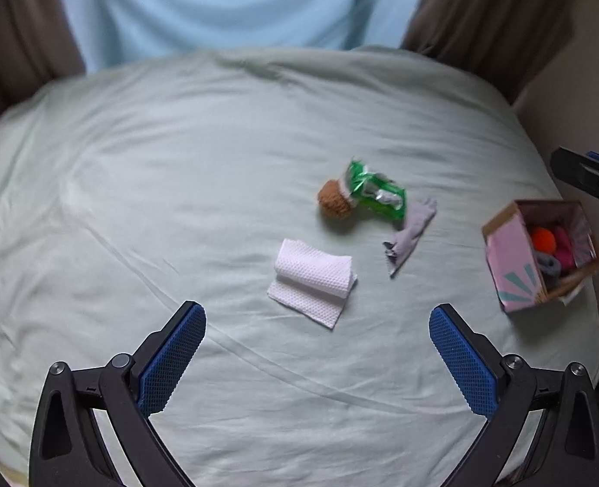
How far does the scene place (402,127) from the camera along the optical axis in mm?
443

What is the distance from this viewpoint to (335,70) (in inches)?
18.27

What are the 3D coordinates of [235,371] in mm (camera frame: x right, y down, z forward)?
(-74, 144, 269)

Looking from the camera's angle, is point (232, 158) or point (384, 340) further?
point (232, 158)

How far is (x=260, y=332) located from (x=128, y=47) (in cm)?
87.3

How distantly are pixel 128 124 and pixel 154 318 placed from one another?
0.37 m

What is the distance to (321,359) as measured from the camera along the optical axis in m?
0.28

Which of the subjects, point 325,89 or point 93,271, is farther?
point 325,89

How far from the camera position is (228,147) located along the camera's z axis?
38.5cm

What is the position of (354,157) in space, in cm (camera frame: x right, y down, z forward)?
(8.7, -13.6, 40.1)

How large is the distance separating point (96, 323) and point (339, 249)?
0.33 m

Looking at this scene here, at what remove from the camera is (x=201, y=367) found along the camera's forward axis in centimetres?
26.6

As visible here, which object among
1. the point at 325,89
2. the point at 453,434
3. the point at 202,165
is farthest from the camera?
the point at 325,89

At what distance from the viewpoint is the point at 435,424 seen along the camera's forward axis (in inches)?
9.59

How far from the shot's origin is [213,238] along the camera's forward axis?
321 millimetres

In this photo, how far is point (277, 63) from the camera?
463 mm

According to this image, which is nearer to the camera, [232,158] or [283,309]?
[283,309]

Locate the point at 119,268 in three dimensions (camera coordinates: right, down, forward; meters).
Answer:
(-0.234, 0.033, 0.286)

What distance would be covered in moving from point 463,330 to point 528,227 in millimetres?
468

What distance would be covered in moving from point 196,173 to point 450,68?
2.298 ft

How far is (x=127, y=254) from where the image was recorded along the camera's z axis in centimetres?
29.6

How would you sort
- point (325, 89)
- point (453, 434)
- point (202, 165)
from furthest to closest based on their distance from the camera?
point (325, 89) > point (202, 165) > point (453, 434)

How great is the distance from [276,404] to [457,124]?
0.62 meters
